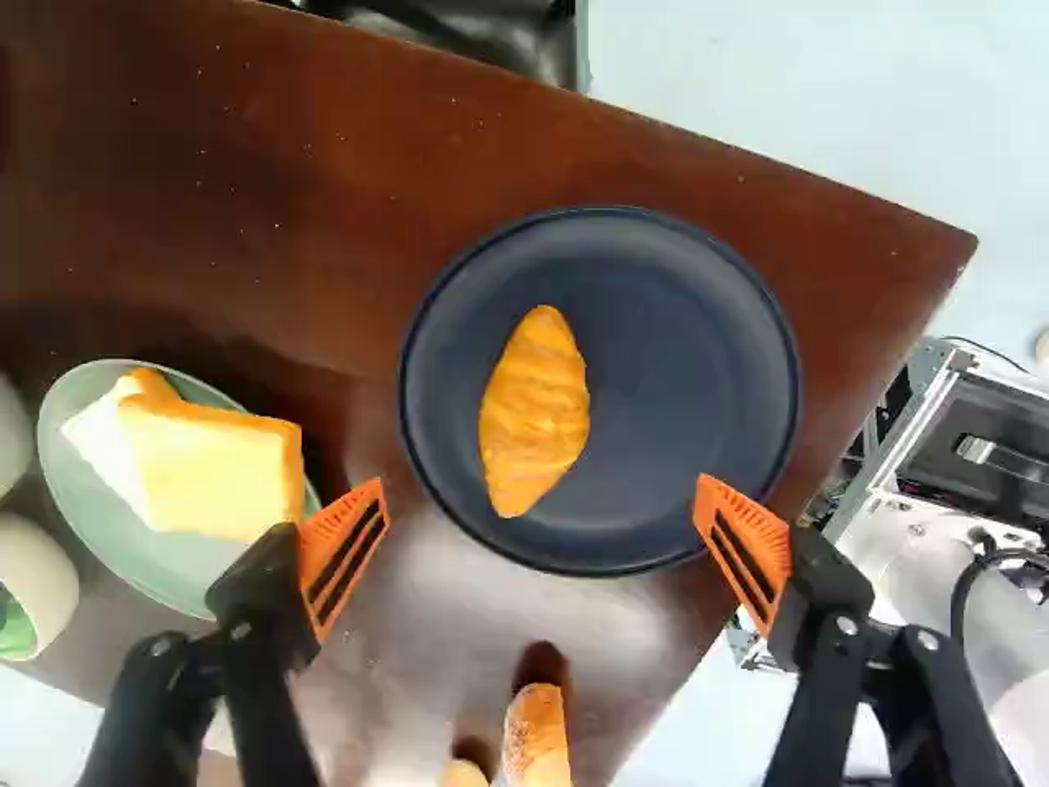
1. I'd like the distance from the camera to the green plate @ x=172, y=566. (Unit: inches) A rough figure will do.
14 in
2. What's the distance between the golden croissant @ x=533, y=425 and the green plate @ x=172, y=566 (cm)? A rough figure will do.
39 cm
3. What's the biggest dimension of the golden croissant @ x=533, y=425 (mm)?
122 mm
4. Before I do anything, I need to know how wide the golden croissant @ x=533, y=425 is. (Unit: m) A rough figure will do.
0.06 m
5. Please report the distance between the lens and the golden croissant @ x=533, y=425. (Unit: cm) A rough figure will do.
22 cm
